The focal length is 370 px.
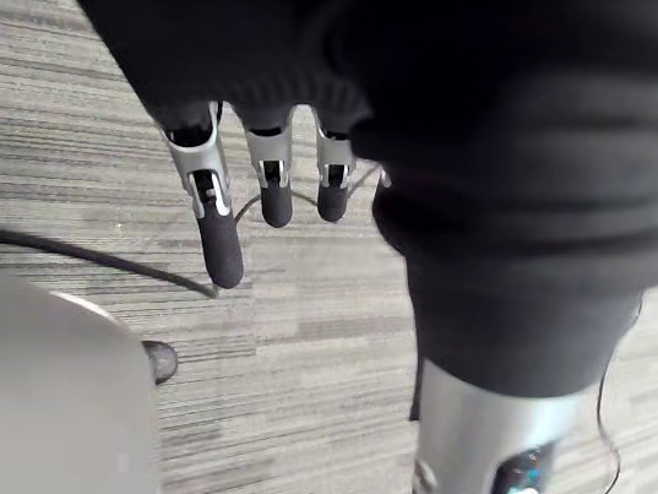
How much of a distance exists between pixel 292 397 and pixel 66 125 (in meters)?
0.576

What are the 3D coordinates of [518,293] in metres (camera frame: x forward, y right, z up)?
(0.061, 0.031, -0.008)

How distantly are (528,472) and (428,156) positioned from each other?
0.064 meters

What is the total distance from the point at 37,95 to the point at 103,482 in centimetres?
66.3

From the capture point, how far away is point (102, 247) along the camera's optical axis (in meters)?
0.570

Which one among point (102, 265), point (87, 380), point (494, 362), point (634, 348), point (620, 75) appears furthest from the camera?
point (634, 348)

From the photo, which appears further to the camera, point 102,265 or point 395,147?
point 102,265

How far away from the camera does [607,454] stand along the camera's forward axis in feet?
3.267

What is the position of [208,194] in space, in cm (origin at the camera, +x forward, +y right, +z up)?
(13.9, -4.5, 1.9)

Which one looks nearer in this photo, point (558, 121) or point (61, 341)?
point (558, 121)

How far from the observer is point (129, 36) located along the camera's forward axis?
0.238 ft

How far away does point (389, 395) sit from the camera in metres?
0.741

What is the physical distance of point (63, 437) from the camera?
11.3cm

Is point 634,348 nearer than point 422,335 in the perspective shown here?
No

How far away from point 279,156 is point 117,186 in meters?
0.545

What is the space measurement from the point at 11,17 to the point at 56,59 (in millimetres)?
86

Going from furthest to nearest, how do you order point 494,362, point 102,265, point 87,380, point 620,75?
point 102,265, point 87,380, point 494,362, point 620,75

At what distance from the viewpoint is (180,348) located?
593 mm

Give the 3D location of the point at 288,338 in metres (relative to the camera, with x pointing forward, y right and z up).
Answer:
(0.669, -0.073, -0.169)

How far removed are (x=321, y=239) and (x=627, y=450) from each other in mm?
1069

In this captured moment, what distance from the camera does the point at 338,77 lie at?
0.242ft

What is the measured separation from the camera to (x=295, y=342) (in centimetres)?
67.3

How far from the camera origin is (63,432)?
0.372 ft
